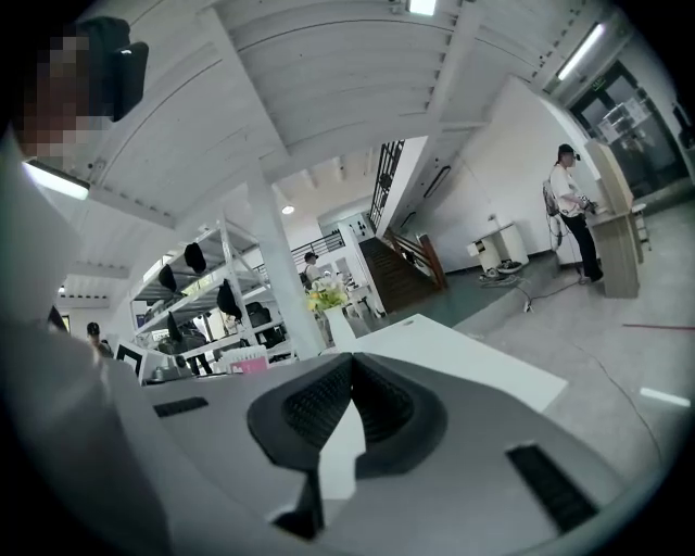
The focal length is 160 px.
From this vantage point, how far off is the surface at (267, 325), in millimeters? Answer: 1292
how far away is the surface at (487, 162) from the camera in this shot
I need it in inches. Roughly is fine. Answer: 84
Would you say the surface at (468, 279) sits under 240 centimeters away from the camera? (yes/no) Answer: no
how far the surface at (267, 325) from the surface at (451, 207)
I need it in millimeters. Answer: 4564
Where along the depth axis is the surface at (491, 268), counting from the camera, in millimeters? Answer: 2529
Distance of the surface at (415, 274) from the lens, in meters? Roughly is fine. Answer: 4.02
